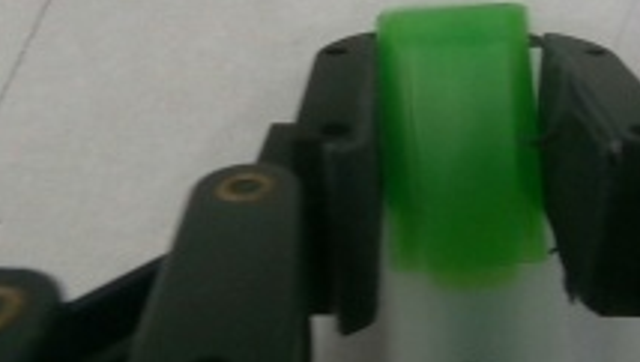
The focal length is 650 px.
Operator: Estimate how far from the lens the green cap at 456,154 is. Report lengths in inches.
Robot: around 3.5 inches
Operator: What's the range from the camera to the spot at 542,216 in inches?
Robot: around 3.6 inches
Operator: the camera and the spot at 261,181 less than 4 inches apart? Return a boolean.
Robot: true
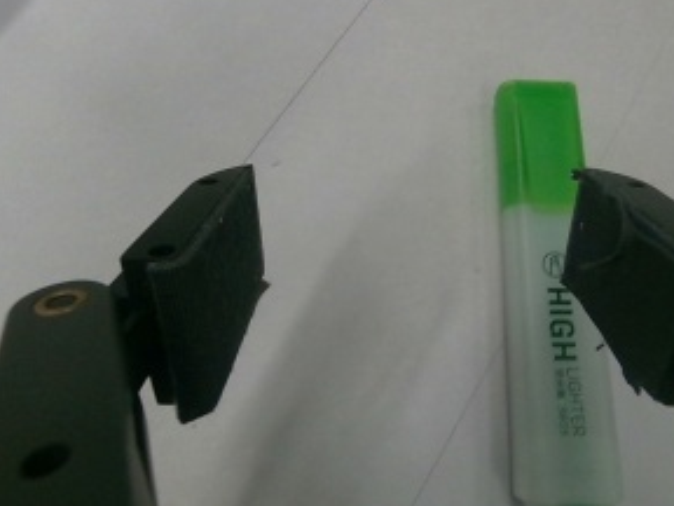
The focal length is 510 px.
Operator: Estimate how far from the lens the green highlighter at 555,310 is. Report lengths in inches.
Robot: around 5.0 inches
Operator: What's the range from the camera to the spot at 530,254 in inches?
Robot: around 5.2 inches
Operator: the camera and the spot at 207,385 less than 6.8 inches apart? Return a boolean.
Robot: true
